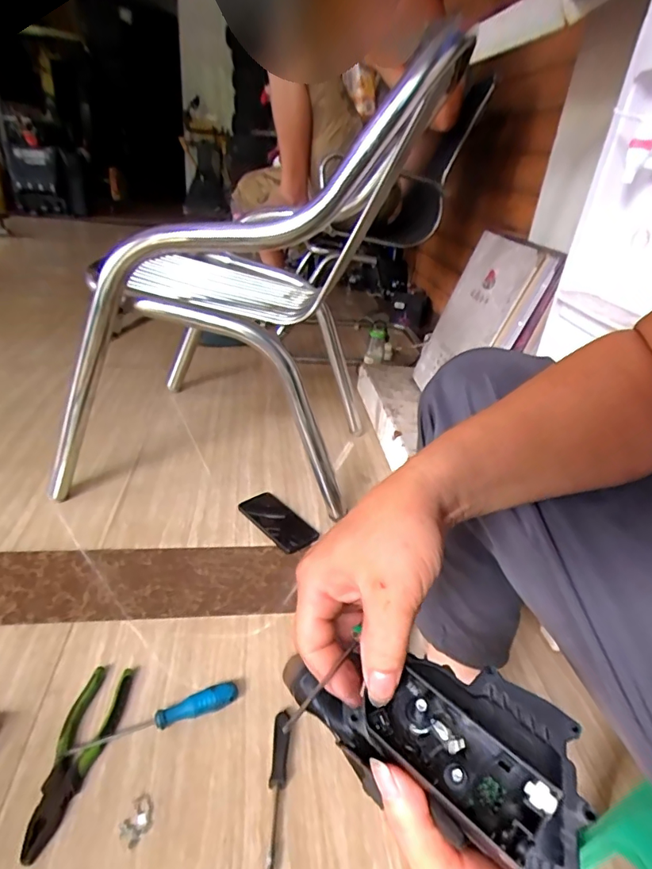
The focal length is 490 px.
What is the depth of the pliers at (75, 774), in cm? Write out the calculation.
Edges: (126, 669), (27, 866)
Actual size across the view ~ 24.7 cm
Apparent size = sqrt((126 - 27)**2 + (866 - 669)**2) = 220 px
Depth = focal length * actual size / apparent size = 490 * 24.7 / 220 = 55.0 cm
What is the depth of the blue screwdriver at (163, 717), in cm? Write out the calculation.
Edges: (68, 751), (239, 692)
Actual size across the view ~ 21.6 cm
Apparent size = sqrt((239 - 68)**2 + (751 - 692)**2) = 181 px
Depth = focal length * actual size / apparent size = 490 * 21.6 / 181 = 58.5 cm
